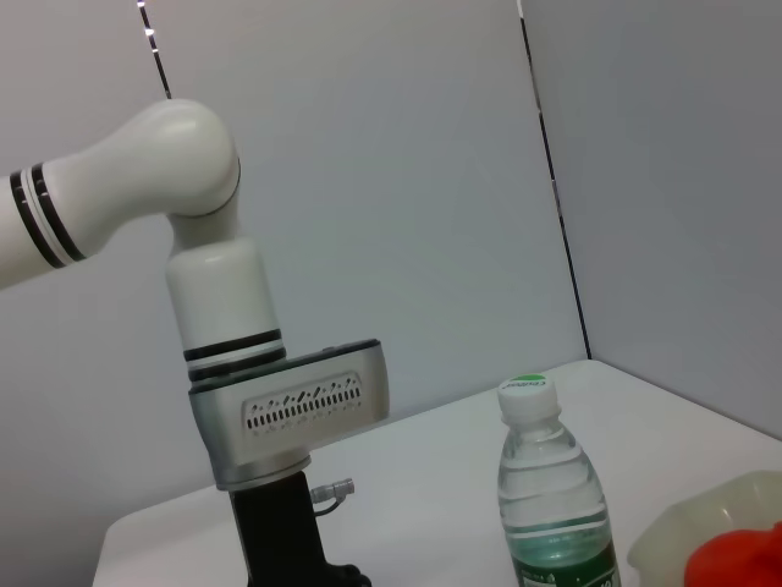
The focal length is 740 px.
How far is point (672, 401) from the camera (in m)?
0.76
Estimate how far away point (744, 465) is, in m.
0.61
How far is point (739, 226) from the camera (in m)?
0.60
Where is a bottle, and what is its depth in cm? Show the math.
Location: (549, 502)
Edge pixels: (497, 494), (596, 476)
Span in pixels = √((596 − 497)² + (494 − 476)²) = 101 px
Physical span ≈ 5.7 cm
Depth = focal length × physical span ÷ span in pixels = 740 × 5.7 ÷ 101 = 41.8 cm
